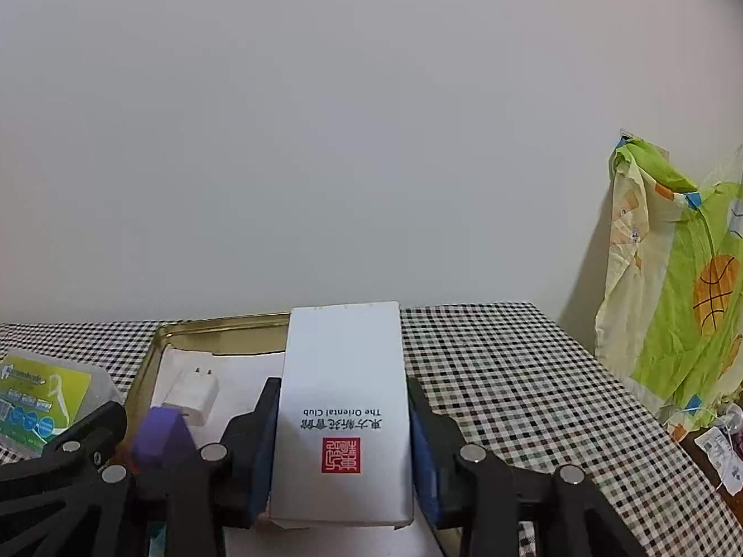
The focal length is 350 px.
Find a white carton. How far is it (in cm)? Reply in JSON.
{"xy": [343, 421], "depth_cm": 10.1}
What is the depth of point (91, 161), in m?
0.374
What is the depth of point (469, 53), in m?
0.351
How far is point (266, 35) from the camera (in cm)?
32.8
